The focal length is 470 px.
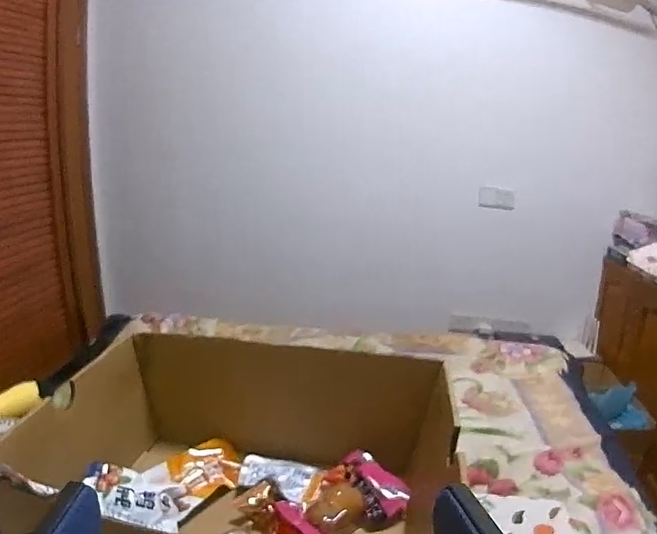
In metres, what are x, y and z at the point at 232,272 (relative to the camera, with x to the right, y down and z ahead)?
(-0.462, 0.021, 2.219)

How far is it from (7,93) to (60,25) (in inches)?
12.22

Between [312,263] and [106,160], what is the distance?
115.9 cm

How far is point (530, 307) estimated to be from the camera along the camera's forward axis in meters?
2.112

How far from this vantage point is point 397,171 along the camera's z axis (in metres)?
2.028

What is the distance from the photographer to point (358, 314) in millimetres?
2212

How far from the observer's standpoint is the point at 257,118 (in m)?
2.021

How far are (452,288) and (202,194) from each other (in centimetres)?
124.9

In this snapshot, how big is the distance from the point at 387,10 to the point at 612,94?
3.580ft

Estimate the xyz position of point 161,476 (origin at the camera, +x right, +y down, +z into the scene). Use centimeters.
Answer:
(-14.7, 18.3, 36.2)

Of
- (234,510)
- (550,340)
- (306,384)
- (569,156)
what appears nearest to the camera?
(234,510)

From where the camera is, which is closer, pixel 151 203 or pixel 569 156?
pixel 569 156

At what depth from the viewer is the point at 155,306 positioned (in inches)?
90.81

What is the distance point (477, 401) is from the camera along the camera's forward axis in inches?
43.54

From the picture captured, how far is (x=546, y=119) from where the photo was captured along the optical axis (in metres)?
1.885

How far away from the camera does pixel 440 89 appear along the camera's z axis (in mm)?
1912

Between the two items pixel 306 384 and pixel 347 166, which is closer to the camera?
pixel 306 384

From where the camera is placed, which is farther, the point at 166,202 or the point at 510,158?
the point at 166,202

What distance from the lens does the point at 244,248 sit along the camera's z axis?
218.5 cm

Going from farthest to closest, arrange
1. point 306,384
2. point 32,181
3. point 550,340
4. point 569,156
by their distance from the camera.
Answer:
point 550,340
point 569,156
point 32,181
point 306,384

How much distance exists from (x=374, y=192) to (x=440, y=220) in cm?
31.8

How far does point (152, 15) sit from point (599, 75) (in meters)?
2.086

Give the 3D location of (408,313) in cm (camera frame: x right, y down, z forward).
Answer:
(38.0, 21.4, 218.9)
